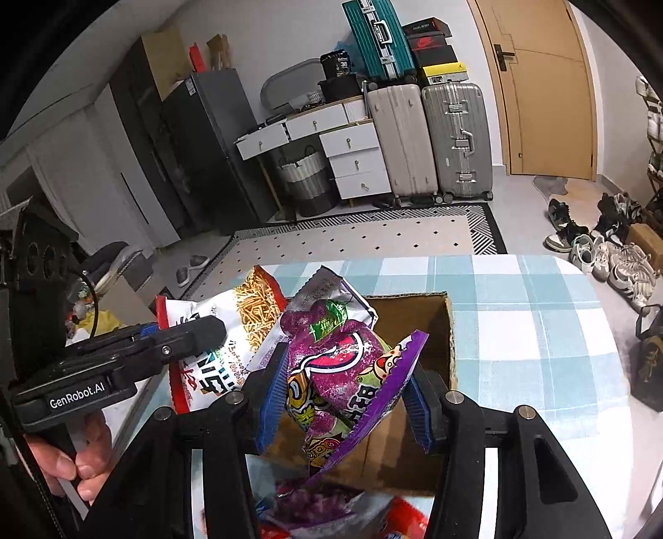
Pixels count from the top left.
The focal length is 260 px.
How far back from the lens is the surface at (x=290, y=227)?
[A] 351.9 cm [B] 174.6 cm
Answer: B
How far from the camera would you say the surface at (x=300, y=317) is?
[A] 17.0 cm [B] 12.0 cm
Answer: B
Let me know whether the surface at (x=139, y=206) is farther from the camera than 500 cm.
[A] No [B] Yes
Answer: A
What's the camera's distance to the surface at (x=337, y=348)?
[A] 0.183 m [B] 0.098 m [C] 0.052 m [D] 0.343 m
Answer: B
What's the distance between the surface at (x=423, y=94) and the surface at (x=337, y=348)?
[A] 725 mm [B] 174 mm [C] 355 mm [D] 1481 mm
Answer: D
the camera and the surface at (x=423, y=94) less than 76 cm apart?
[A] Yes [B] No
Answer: B
